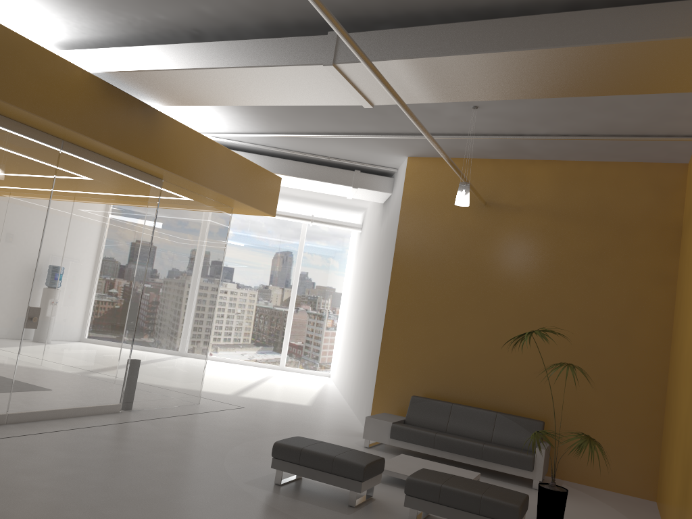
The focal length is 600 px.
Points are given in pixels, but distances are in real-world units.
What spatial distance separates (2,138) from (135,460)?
3641 millimetres

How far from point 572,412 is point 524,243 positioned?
97.3 inches

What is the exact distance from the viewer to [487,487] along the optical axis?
17.6 ft

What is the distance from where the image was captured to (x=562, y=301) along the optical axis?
8534 mm

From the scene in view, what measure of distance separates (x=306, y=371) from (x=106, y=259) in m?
10.3

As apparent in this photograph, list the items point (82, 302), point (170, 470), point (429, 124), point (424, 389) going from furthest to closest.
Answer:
1. point (424, 389)
2. point (429, 124)
3. point (82, 302)
4. point (170, 470)

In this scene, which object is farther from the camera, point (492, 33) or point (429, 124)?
point (429, 124)

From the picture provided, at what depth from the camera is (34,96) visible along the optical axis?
607cm

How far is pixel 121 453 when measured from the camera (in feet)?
20.4

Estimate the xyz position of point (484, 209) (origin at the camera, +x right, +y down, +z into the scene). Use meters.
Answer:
(2.12, -0.77, 9.20)

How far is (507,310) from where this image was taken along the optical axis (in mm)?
8827

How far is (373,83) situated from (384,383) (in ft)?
16.8

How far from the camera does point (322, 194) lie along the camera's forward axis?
1392cm

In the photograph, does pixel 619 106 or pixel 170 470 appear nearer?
pixel 170 470

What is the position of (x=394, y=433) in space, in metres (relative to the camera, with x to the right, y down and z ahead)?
(0.65, 2.36, 8.12)

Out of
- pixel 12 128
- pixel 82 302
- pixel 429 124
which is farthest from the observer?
pixel 429 124

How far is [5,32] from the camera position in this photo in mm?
5729

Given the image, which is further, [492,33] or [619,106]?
[619,106]

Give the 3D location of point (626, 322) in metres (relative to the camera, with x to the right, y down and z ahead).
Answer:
(3.82, 0.86, 8.16)

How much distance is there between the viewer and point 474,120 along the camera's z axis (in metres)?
7.77

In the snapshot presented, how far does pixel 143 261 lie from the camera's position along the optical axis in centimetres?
836

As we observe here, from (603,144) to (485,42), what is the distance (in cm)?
376

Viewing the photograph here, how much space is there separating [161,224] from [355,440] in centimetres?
421
